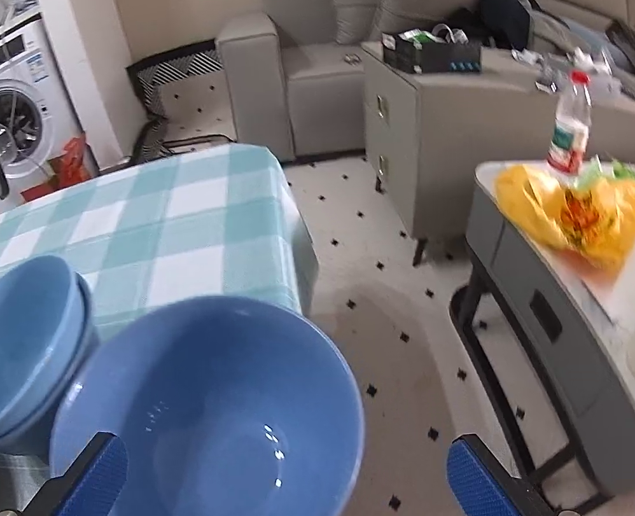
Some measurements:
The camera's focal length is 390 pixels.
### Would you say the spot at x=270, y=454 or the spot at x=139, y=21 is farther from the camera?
the spot at x=139, y=21

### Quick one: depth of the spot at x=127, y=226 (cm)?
approx. 45.8 cm

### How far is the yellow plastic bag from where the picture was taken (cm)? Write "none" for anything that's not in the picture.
approx. 51.9 cm

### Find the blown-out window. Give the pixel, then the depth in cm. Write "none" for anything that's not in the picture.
none

